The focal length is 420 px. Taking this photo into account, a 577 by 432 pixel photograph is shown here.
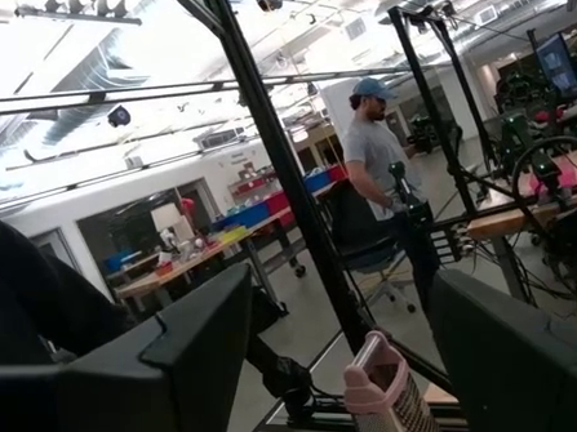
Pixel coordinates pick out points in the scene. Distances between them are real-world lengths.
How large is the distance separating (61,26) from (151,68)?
949 millimetres

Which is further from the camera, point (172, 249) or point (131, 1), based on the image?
point (172, 249)

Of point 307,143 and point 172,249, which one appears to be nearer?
point 172,249

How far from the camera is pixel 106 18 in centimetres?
258.7

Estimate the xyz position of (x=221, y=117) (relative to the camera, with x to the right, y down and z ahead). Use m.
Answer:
(-0.821, -1.207, 5.180)

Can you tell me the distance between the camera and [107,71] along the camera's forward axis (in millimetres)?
3297

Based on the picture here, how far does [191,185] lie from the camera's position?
509.2cm

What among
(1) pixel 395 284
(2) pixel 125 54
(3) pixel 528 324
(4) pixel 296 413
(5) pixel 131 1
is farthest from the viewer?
(1) pixel 395 284

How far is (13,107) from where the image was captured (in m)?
2.609

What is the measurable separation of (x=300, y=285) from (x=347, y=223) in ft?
6.550

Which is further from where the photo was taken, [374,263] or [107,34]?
[374,263]

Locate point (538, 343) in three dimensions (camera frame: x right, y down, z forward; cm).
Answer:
(3.9, 2.0, 6.4)

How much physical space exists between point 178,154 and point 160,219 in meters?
1.489

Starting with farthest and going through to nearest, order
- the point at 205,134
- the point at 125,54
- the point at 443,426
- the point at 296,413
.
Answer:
1. the point at 205,134
2. the point at 125,54
3. the point at 296,413
4. the point at 443,426

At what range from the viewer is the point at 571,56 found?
267.8 centimetres

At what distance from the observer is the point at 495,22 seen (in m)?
4.932

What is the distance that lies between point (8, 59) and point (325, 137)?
343.9cm

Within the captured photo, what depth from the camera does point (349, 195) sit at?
353.8 cm

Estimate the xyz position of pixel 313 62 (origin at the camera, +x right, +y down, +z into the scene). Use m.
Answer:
(0.307, -1.897, 5.144)

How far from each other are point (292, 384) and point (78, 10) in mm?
2495

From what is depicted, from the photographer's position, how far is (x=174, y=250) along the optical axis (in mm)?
3846

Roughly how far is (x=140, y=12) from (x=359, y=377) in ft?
9.218

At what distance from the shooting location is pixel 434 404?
79.3cm
